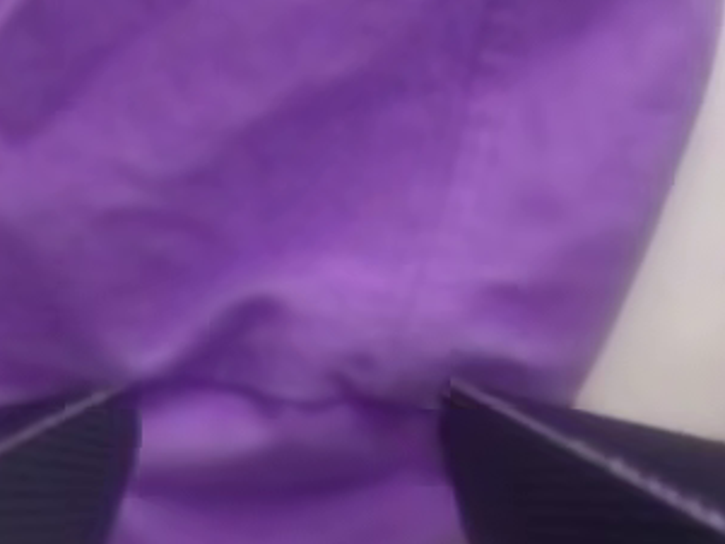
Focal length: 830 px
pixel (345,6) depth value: 11.3 centimeters.
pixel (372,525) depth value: 12.2 centimeters.
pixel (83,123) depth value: 11.6 centimeters.
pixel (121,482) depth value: 10.2 centimeters.
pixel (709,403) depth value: 13.3 centimeters.
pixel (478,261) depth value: 11.6 centimeters.
